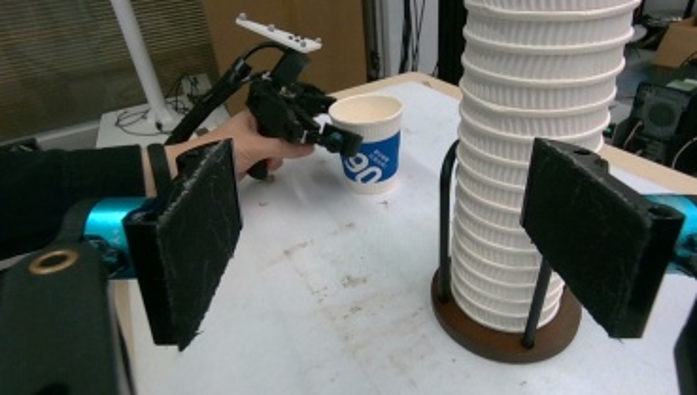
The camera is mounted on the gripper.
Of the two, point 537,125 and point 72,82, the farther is point 72,82.
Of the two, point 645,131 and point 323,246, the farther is point 645,131.
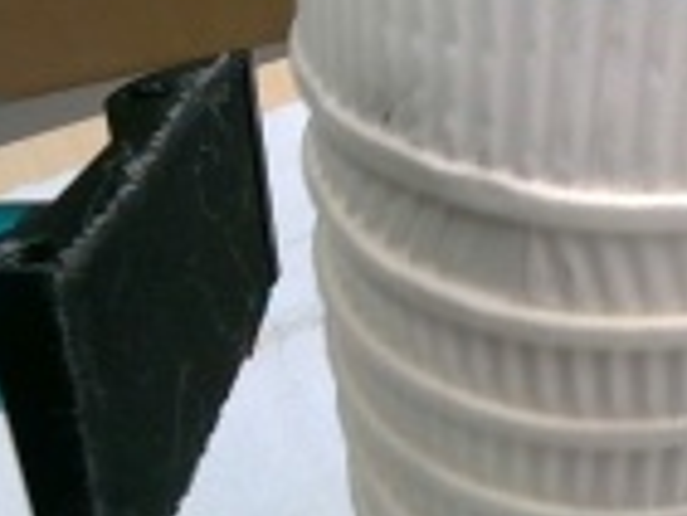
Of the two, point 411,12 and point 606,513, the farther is point 606,513.
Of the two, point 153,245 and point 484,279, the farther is point 484,279.
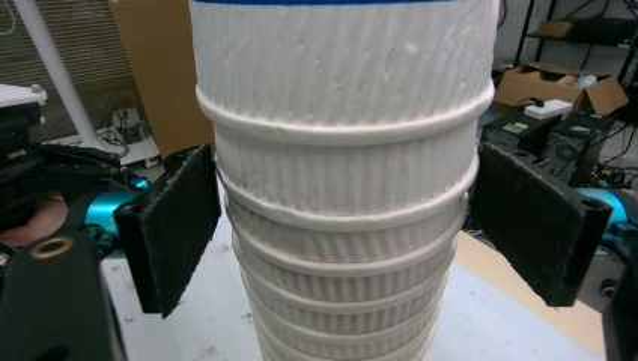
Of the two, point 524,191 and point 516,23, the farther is point 516,23.
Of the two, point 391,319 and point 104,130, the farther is point 104,130.
